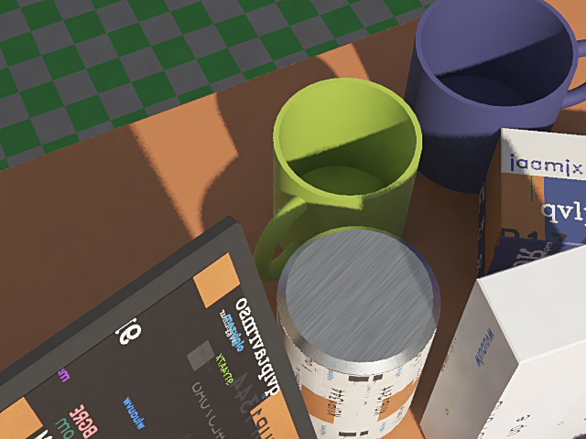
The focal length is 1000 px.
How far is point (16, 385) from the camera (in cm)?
34.5
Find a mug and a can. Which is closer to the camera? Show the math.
Mug: at (339, 158), depth ≈ 59.9 cm
Can: at (357, 328), depth ≈ 43.7 cm
Compare the depths: 43.7 < 59.9
Closer: can
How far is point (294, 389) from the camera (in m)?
0.443
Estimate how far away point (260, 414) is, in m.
0.436
